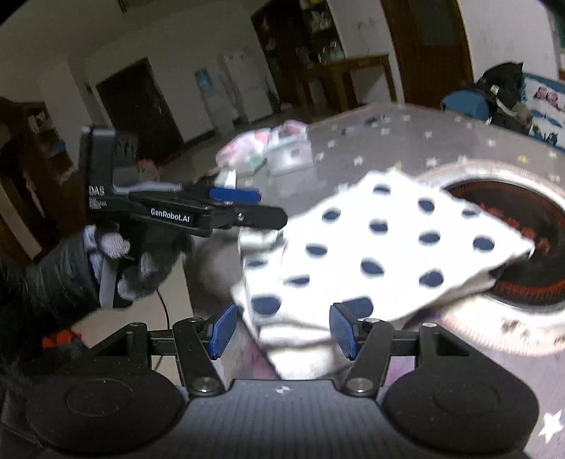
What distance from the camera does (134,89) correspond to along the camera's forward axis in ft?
11.225

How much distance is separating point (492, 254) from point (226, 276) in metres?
0.275

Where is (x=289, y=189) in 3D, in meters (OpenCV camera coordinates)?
(0.011, -0.087, 0.416)

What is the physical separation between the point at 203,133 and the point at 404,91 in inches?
137.60

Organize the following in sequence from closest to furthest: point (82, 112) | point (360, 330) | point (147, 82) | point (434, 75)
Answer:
point (360, 330) → point (434, 75) → point (82, 112) → point (147, 82)

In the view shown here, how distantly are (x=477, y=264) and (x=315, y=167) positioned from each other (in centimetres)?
34.2

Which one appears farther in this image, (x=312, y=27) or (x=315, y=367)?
(x=312, y=27)

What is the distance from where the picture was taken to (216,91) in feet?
12.954

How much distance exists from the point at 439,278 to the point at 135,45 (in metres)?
5.171

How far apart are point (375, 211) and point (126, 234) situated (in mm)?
231

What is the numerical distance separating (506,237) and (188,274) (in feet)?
1.182

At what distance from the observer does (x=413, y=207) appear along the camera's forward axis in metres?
0.226

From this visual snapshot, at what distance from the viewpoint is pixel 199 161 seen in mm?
3341

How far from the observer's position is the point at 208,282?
30.6 centimetres

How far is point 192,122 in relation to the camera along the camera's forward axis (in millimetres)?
4145

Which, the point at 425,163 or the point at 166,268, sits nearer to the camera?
the point at 166,268

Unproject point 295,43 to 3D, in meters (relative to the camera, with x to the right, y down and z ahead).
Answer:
(0.196, -3.137, 3.227)

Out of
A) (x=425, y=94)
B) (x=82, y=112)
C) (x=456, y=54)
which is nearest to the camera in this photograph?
(x=456, y=54)

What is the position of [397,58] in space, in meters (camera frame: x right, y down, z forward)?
(1.160, -1.880, 1.967)

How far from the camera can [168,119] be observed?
395.8 centimetres

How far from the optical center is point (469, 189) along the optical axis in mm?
282

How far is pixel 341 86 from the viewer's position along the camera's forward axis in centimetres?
203.8

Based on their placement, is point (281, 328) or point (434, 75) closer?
point (281, 328)
